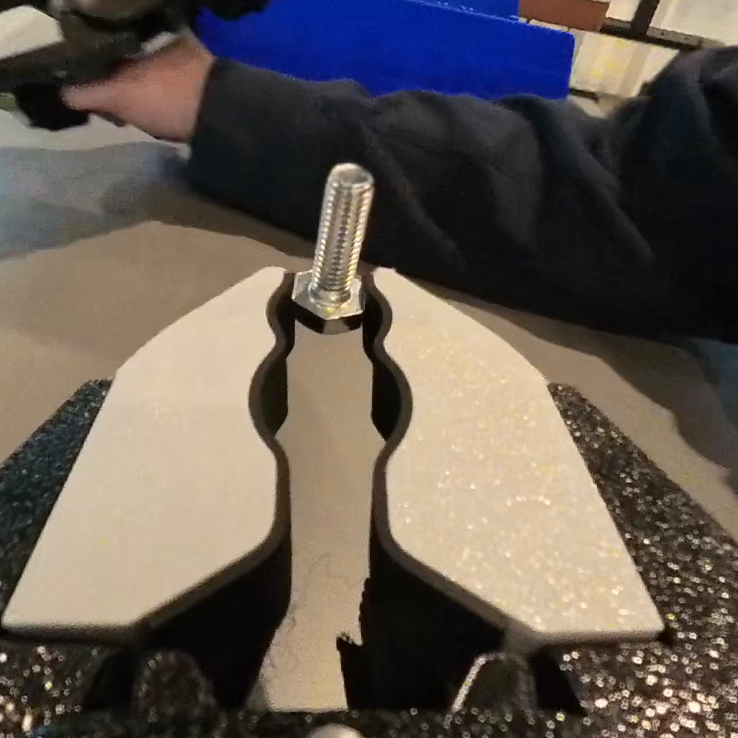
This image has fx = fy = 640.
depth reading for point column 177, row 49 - 29.8 centimetres
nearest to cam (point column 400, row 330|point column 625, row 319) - Point column 400, row 330
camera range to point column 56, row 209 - 31.4 centimetres
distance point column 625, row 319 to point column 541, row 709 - 28.6 centimetres
